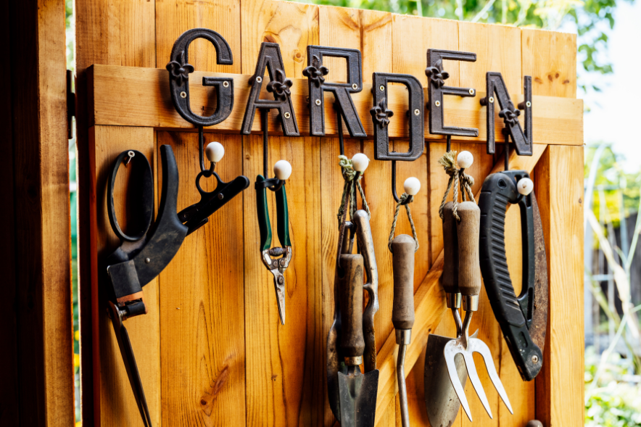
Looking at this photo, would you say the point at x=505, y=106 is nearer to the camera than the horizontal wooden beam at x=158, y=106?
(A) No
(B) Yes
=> (A)
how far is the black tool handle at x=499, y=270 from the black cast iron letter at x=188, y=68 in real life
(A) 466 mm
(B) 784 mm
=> (A)
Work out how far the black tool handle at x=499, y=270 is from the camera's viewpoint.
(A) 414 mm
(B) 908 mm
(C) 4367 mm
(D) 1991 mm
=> (B)
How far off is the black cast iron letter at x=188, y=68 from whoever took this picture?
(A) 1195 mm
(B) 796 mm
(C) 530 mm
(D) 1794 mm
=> (B)
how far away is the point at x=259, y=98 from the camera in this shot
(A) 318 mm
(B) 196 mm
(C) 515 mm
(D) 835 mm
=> (D)
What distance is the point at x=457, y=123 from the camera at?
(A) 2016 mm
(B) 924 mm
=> (B)
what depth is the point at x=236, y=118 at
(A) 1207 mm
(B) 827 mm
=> (B)
